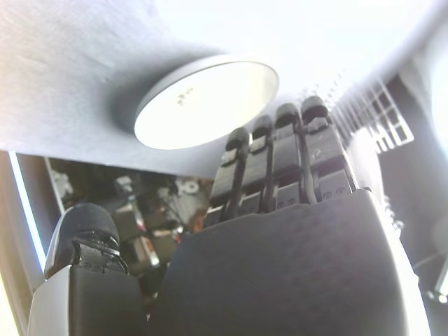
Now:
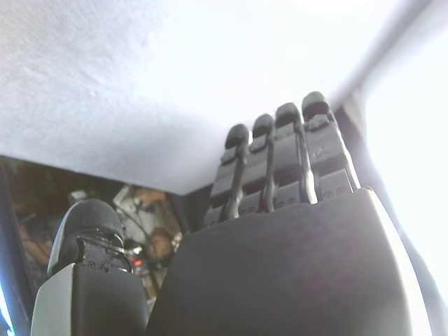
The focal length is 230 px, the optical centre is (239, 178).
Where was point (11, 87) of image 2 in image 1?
[11, 81]
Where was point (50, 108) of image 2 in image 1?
[61, 101]
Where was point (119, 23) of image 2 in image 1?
out of view
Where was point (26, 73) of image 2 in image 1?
[23, 63]
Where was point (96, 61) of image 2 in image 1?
[98, 40]
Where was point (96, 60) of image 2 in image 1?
[98, 39]
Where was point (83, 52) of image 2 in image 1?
[80, 29]
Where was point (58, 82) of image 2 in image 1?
[61, 70]
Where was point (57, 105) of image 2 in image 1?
[68, 97]
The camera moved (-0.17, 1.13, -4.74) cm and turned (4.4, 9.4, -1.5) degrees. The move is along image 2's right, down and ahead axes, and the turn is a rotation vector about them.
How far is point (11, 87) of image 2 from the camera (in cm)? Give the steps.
In image 1: (11, 81)
Lens distortion: too large to triangulate
Depth by eye ≈ 19.5 cm
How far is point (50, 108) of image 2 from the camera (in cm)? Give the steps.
In image 1: (61, 101)
Lens distortion: small
With the camera's turn undone = (61, 101) rotated by (-4.4, -9.4, 1.5) degrees = (0, 104)
Disparity in x = 0 - 50 = -50 px
Pixels from centre = 0 - 239 = -239 px
Depth = (focal length * move right - pixels from centre * move ahead) / disparity = (230 * (-0.17) - (-239) * (-4.74)) / (-50) = (-39.1 - 1132.86) / (-50) = -1171.96 / (-50) = 23.4 cm
